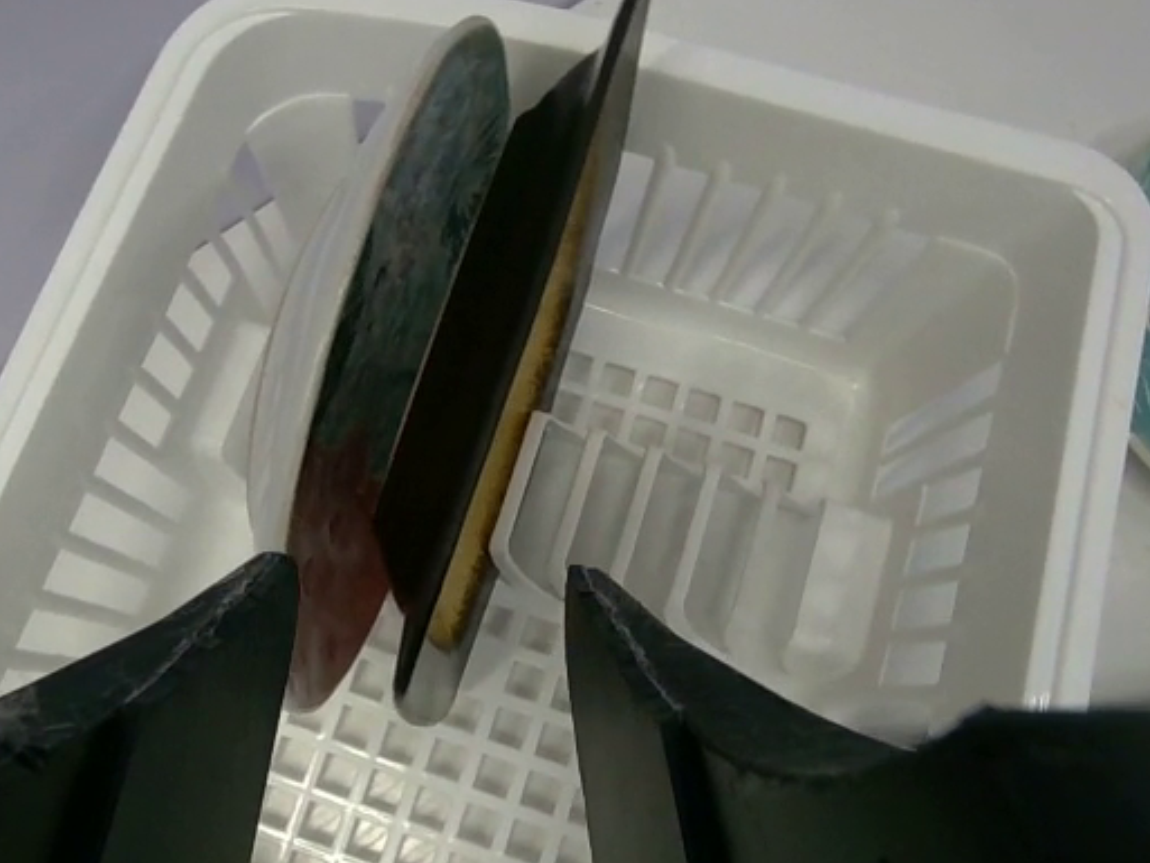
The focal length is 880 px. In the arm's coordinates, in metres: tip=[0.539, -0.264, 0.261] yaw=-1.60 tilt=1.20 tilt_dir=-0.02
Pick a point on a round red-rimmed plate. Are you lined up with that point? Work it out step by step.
Round red-rimmed plate: pixel (418, 252)
Going straight down, the gripper lands at: (454, 695)
Offset right in the picture: about -0.004 m
Offset up in the picture: about 0.084 m
Picture right, in the arm's axes = (cos(yaw), sin(yaw)) = (cos(-1.60), sin(-1.60)) = (-0.029, -1.000)
Picture up, in the arm's axes = (-sin(yaw), cos(yaw)) = (1.000, -0.029)
Move = offset right * picture right + offset up * picture up = -0.004 * (-0.029, -1.000) + 0.084 * (1.000, -0.029) = (0.084, 0.002) m
New position = tip + move = (0.539, -0.264) + (0.084, 0.002) = (0.623, -0.262) m
Length of the move = sqrt(0.084^2 + 0.002^2) = 0.084 m
Lined up (within 0.02 m)? 0.084 >= 0.02, so no
